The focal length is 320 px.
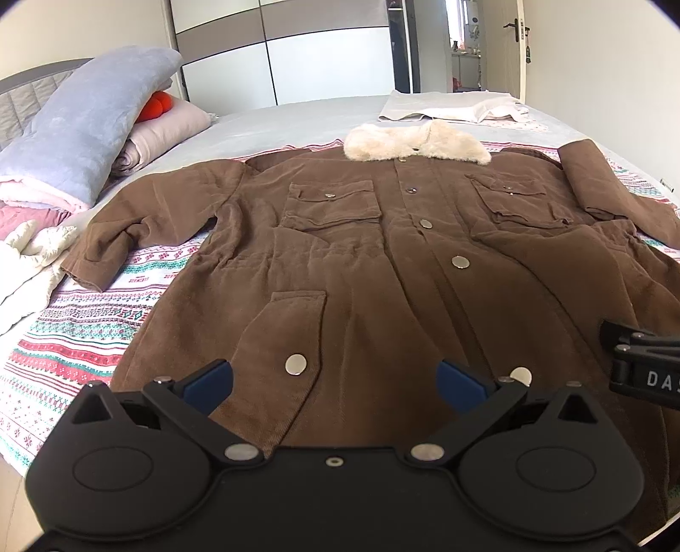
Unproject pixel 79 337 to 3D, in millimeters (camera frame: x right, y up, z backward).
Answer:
(-310, -63, -287)

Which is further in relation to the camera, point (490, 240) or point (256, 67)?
point (256, 67)

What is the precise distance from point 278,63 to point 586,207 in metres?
2.272

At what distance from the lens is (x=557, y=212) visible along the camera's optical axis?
33.1cm

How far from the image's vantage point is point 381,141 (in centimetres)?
52.3

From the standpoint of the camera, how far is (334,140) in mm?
726

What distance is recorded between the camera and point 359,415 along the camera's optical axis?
17.7 cm

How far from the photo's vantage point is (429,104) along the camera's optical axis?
0.978 metres

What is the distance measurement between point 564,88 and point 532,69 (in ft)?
1.160

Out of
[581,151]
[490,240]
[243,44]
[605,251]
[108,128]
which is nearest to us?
[605,251]

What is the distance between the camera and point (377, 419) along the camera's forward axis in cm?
17.3

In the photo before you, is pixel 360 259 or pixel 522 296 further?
pixel 360 259

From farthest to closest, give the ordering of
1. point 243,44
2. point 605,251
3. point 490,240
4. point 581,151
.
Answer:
point 243,44 > point 581,151 > point 490,240 > point 605,251

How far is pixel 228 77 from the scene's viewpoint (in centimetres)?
191.9

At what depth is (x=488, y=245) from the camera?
288 mm

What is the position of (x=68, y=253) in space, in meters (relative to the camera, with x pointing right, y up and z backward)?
(-0.496, 0.062, -0.432)

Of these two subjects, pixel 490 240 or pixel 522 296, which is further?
pixel 490 240

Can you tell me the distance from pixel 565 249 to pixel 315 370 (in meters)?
0.216

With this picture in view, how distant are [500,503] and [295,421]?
0.155 m

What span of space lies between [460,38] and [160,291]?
4826 mm

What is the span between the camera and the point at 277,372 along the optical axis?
20.7cm

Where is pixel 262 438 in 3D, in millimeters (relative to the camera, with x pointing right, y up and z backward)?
(-44, -93, -174)

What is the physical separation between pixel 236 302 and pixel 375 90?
221.8cm
